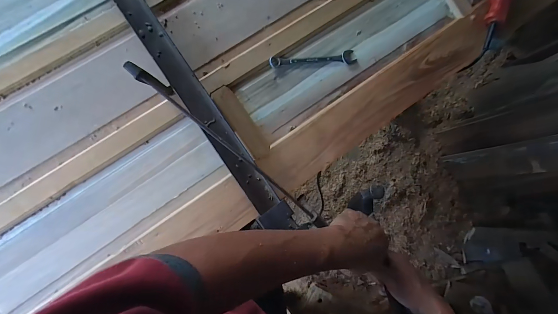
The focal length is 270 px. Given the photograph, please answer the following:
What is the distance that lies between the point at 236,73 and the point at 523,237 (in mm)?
1646

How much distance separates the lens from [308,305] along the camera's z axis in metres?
1.188

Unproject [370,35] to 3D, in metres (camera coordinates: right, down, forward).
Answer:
(0.220, -0.292, 0.645)

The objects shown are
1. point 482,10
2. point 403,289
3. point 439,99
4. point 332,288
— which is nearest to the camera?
point 403,289

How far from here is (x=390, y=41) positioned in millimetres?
654

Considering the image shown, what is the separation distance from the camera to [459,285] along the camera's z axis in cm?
132.8

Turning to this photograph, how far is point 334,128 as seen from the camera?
0.607 metres

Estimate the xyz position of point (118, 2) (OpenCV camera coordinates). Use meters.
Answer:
(-0.315, -0.303, 0.526)

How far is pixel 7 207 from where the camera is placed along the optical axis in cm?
51.6

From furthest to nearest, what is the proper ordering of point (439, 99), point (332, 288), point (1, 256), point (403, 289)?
point (439, 99)
point (332, 288)
point (1, 256)
point (403, 289)

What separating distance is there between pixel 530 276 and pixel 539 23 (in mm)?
1255

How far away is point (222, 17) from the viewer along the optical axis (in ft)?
1.961

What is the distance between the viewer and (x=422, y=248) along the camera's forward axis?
4.392 ft

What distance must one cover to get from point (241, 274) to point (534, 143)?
53.81 inches

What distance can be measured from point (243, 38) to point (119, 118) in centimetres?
31.7

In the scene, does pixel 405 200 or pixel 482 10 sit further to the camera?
pixel 405 200

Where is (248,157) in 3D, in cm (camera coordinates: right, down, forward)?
(-6.1, 0.1, 54.3)

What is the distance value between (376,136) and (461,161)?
1.353ft

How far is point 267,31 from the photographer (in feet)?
1.995

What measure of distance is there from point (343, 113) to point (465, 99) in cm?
115.7

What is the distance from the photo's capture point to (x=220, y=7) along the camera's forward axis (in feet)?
1.959

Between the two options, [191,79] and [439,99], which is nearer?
[191,79]

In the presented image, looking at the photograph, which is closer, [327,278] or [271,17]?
[271,17]
